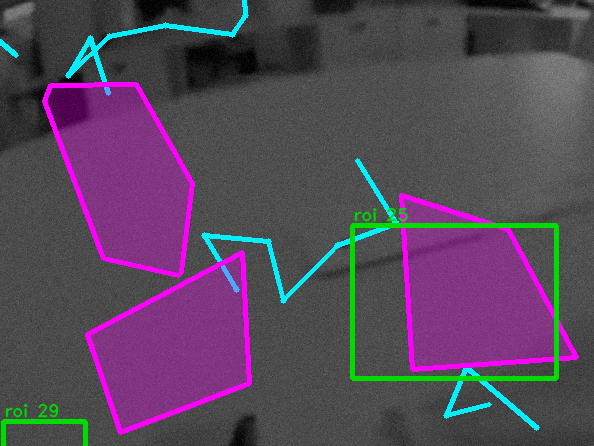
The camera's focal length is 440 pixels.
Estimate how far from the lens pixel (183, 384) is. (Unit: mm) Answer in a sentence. The camera sees pixel (183, 384) at a depth of 237 mm.
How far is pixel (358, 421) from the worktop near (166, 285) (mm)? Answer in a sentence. The straight-line distance between pixel (358, 421) and the worktop near (166, 285) is 180 mm.
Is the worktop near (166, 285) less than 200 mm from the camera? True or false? False.
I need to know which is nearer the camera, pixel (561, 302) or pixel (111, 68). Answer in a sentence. Looking at pixel (561, 302) and pixel (111, 68), the camera sits closer to pixel (561, 302).
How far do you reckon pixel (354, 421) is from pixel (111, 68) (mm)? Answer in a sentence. The distance of pixel (354, 421) from pixel (111, 68) is about 2067 mm.
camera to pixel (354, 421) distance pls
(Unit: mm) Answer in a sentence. Pixel (354, 421) sits 199 mm from the camera.
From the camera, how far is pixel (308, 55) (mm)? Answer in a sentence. In camera coordinates, pixel (308, 55) has a depth of 2319 mm.
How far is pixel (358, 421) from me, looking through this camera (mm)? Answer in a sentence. Judging by eye, pixel (358, 421) is 198 mm from the camera.
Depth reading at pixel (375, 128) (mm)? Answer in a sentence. The depth of pixel (375, 128) is 528 mm.
